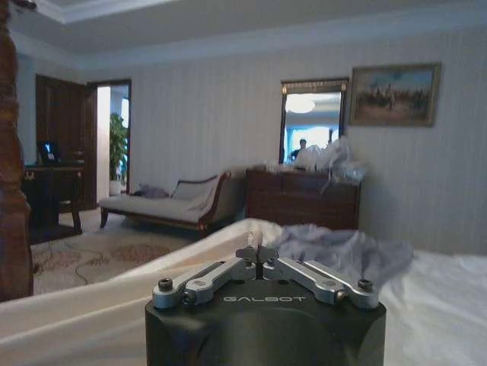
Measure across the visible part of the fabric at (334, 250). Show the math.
Real size ≈ 46.9 cm
Endpoints: (278, 238), (404, 267)
Size in the image = √((404 - 278)² + (267 - 238)²) = 129 px
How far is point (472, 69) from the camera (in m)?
2.739
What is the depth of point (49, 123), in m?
4.198
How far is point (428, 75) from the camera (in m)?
2.883
